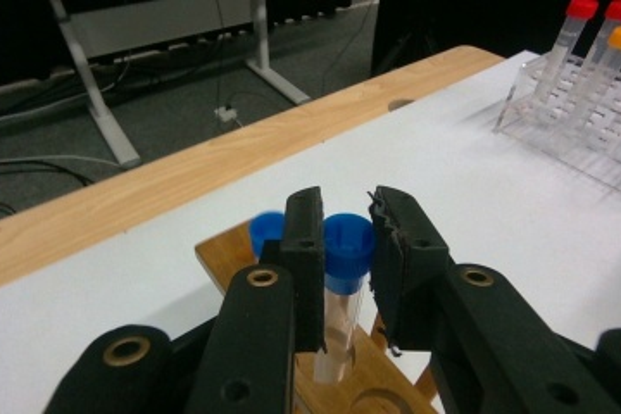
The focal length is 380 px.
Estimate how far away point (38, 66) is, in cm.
166.4
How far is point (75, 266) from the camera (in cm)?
26.3
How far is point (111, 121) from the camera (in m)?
1.445
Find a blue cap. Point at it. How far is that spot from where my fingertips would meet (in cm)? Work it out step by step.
Where the fingertips would meet: pixel (346, 229), depth ≈ 11.2 cm
Blue cap: pixel (349, 228), depth ≈ 8.9 cm
Forward = object depth − fingertip depth = 8.9 − 11.2 = -2.3 cm
Right of the fingertips ≈ -0.2 cm
Down from the fingertips ≈ -0.2 cm
Straight-line distance = √(forward² + right² + down²) = √((-2.3)² + (-0.2)² + (-0.2)²) = 2.3 cm
